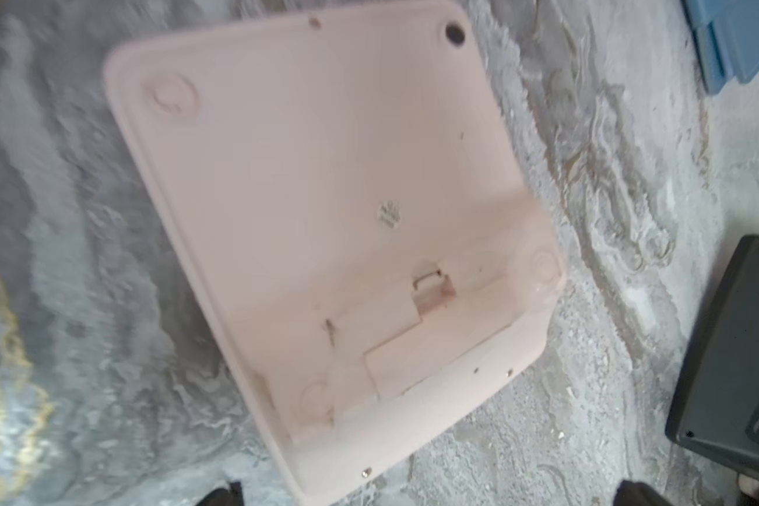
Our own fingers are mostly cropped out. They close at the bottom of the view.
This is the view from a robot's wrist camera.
What lateral correction lines the TCP up with the pale pink plastic calculator at x=327, y=209?
Answer: 3 cm left
How far forward must the end effector still travel before its fingertips draw even with the pale pink plastic calculator at x=327, y=209?
Answer: 5 cm
